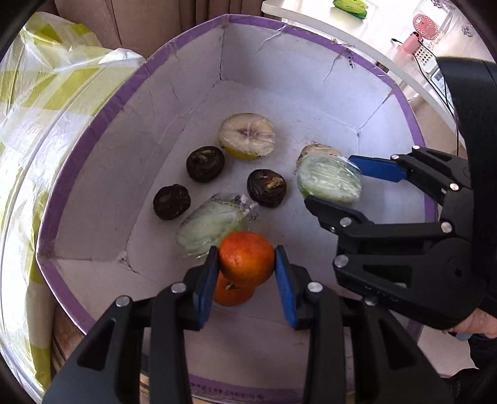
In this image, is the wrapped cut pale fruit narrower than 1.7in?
Nope
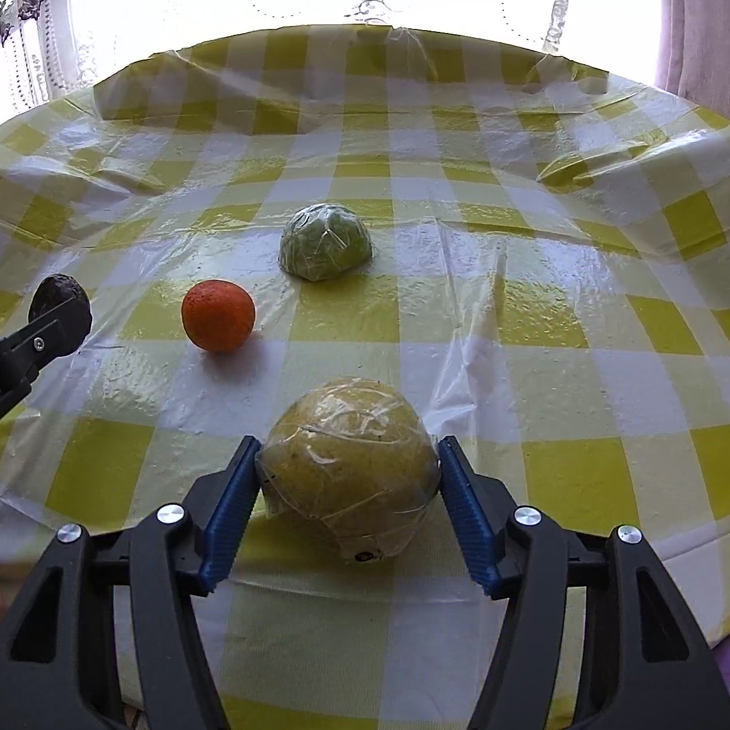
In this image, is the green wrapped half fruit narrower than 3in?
Yep
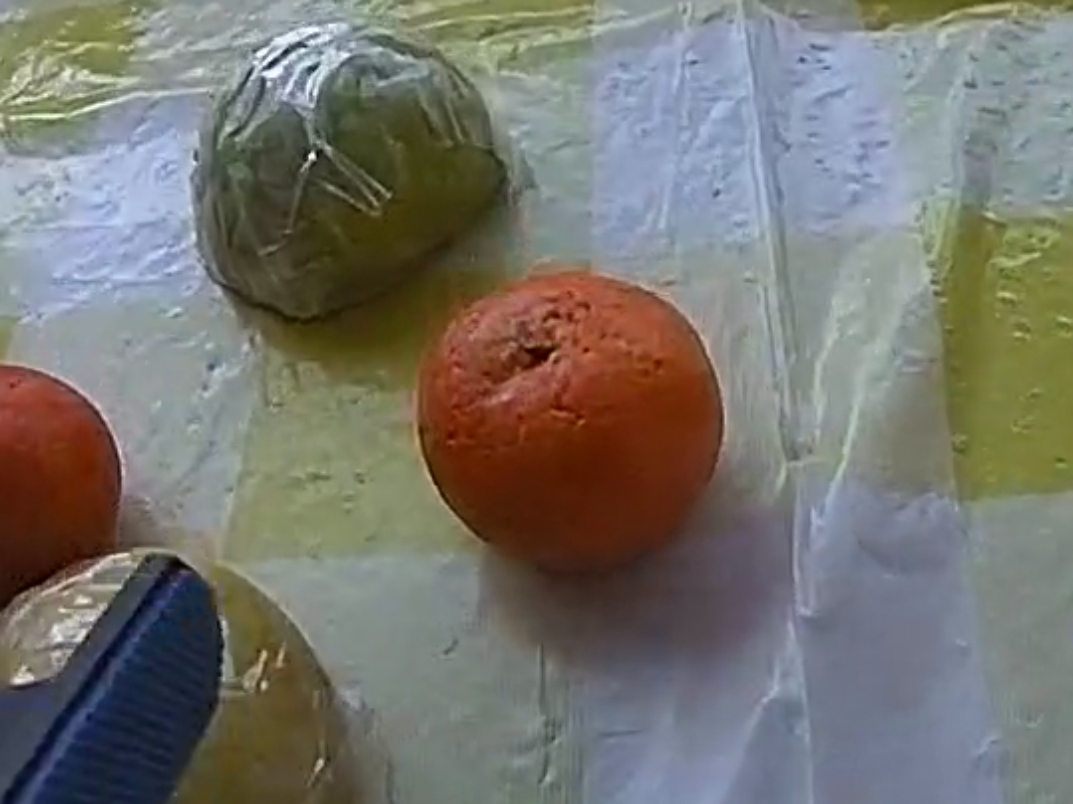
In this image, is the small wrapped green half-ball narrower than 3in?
Yep
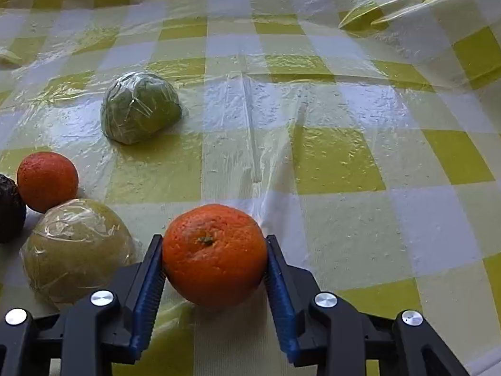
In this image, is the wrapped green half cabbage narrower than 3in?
Yep
